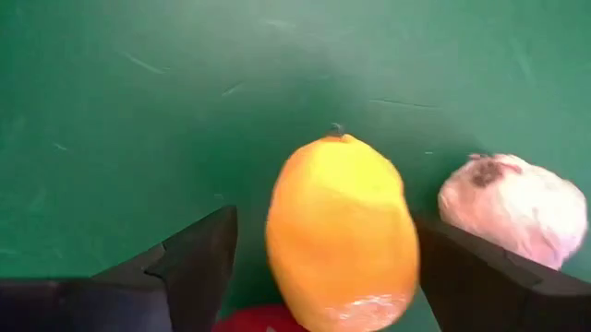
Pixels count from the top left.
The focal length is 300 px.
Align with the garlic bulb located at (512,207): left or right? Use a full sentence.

Compared with the jaws, the garlic bulb located at (512,207) is off to the right.

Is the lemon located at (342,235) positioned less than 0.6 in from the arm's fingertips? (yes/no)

no

